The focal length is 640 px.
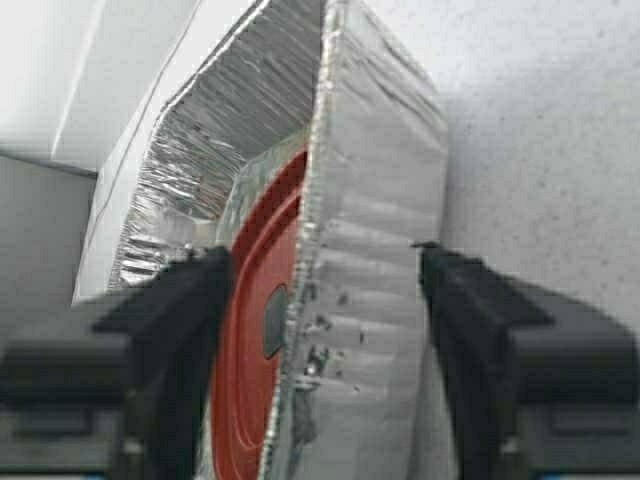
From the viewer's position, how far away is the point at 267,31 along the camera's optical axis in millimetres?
290

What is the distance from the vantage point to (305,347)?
0.159m

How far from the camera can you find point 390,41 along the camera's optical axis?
0.198 m

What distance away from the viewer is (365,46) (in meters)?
0.183

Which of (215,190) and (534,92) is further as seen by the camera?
(215,190)

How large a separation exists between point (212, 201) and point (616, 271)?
0.355 meters

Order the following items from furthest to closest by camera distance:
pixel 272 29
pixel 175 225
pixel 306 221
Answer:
pixel 175 225 > pixel 272 29 > pixel 306 221

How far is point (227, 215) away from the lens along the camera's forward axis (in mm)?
462

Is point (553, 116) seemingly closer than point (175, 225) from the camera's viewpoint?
Yes

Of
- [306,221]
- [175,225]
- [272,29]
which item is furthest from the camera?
[175,225]

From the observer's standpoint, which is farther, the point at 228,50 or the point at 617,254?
the point at 228,50

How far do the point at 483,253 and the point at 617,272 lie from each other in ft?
0.173

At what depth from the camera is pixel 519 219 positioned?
19.7cm

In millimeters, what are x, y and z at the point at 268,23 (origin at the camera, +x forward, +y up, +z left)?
(283, 89, 35)

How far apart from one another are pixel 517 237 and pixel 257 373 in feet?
0.563

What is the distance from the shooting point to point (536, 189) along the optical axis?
0.193m

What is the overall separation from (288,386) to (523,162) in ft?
0.335

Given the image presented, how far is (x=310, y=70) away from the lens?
1.004 ft

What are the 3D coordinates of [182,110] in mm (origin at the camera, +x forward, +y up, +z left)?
(410, 73, 106)

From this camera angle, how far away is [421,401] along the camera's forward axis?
0.219m

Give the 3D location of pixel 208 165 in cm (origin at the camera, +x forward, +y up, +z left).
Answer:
(45.8, 4.2, 10.0)

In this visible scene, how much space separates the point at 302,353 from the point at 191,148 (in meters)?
0.317
